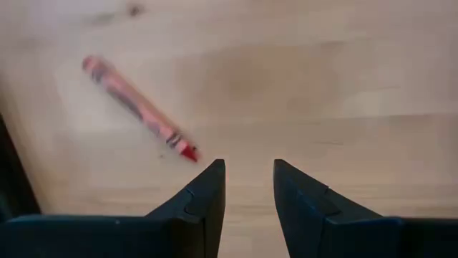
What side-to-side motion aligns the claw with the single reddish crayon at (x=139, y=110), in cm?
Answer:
Left 7.0 centimeters
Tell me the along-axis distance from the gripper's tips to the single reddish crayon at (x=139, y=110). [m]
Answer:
About 0.051 meters
